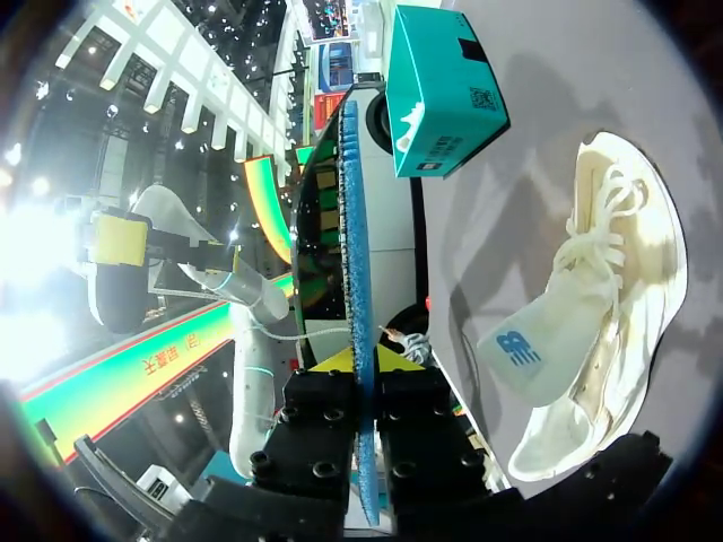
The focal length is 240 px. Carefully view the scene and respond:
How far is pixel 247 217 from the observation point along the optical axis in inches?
248.06

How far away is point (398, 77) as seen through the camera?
20.31 inches

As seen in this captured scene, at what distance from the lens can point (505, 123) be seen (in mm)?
281

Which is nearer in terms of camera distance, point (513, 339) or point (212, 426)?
point (513, 339)

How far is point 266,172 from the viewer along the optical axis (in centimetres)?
612.2

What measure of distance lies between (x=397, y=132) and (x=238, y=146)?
282.24 inches

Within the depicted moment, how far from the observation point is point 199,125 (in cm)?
434.3

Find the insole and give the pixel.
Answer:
(359, 282)

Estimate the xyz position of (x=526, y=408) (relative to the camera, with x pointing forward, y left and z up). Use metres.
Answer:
(0.257, -0.251, -0.232)

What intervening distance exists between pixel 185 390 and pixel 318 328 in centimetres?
427.2

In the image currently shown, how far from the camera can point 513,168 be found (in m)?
0.297

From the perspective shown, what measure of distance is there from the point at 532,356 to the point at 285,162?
24.445 feet

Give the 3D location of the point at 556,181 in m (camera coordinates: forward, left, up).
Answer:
(0.208, -0.226, 0.094)

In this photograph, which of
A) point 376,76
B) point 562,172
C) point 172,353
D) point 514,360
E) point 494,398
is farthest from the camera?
point 376,76

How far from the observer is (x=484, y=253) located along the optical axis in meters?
0.441

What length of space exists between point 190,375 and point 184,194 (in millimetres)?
4213

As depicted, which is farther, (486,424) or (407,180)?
(407,180)

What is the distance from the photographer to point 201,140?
4526 mm
